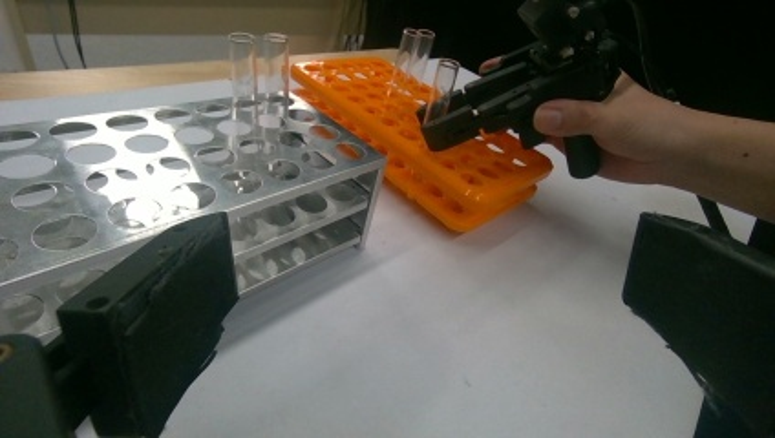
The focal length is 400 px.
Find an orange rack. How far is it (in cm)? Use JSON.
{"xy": [468, 181], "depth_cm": 30.1}
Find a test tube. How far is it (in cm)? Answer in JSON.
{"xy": [445, 77], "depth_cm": 27.5}
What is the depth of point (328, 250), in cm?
25.4
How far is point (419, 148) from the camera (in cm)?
31.1
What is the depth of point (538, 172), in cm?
33.0
